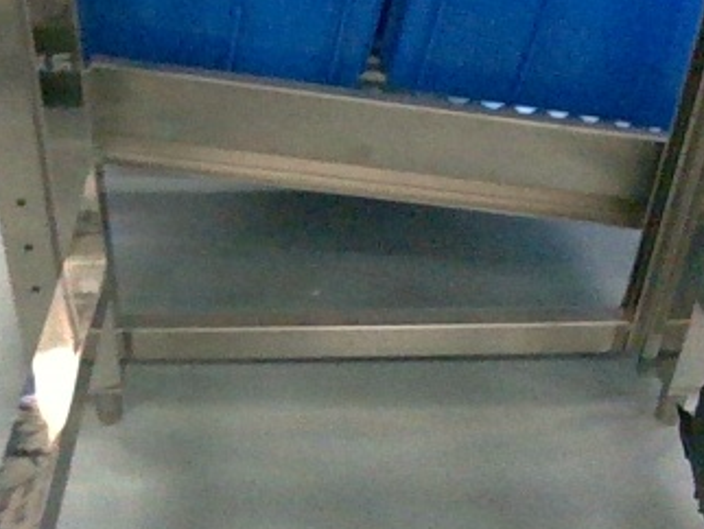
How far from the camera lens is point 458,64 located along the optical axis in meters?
0.884

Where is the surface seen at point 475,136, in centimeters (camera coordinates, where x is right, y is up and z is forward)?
(12.0, 12.7, 87.6)

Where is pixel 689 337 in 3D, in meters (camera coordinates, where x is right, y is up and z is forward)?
(0.318, -0.068, 0.880)

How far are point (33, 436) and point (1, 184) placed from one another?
10.83 inches

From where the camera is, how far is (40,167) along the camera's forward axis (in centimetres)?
75.8

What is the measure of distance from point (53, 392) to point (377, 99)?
0.409 m

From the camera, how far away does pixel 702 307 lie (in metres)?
0.849

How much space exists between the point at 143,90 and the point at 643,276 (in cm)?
53.7

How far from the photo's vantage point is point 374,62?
90.6cm

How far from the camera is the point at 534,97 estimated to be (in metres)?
0.920

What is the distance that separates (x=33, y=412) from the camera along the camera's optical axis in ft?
2.005

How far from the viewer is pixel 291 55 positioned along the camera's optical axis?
85.0 centimetres

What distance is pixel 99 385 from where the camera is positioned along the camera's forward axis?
841 mm

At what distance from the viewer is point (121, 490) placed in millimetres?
815

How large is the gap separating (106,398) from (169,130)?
274mm

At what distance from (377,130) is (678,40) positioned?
0.314 metres

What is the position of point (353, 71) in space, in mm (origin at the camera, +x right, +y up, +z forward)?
(0, 193, 867)

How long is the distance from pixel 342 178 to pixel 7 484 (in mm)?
455
